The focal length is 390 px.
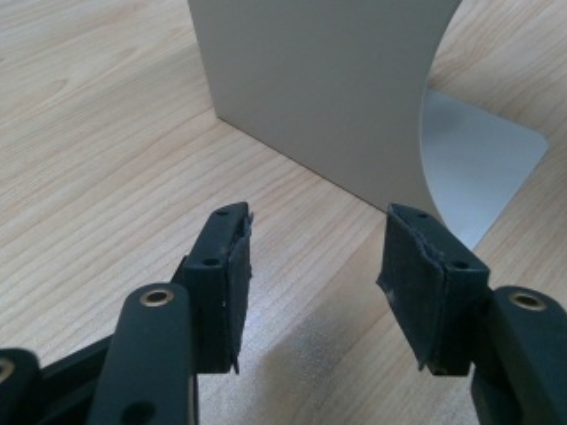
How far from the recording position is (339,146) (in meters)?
0.150

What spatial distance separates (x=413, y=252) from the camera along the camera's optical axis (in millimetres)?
84

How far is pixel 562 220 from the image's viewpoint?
146 mm

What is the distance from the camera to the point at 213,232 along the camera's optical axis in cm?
8.6

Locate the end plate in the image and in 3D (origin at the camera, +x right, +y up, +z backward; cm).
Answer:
(321, 91), at (1.4, 4.4, -13.9)

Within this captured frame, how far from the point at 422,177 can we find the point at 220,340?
0.080 metres

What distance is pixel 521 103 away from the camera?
19.2 cm

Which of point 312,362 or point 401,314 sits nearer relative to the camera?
point 401,314

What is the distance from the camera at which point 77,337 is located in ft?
0.419

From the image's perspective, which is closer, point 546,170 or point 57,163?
point 546,170

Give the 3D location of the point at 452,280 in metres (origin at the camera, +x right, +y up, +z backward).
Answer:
(0.031, -0.013, -0.071)

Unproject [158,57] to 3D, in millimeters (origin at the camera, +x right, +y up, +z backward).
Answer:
(-80, 100, -246)

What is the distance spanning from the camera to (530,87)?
7.87 inches

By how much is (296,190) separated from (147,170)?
71 millimetres

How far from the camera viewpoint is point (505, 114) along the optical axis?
188 millimetres

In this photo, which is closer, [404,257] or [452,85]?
[404,257]

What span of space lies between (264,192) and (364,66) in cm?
6.7

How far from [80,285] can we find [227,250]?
0.091 m
